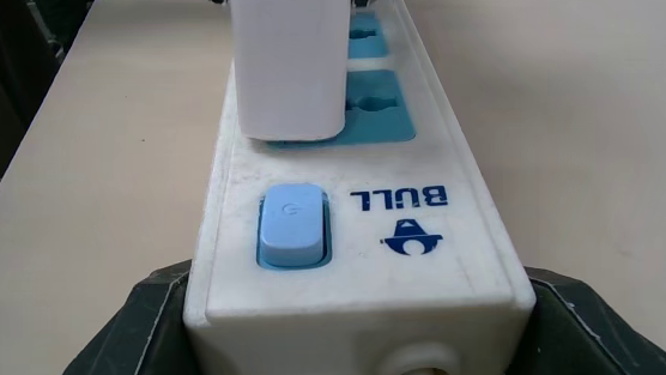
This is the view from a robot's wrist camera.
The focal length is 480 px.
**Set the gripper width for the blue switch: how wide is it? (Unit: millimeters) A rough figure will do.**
11

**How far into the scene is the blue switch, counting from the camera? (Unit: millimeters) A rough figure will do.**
79

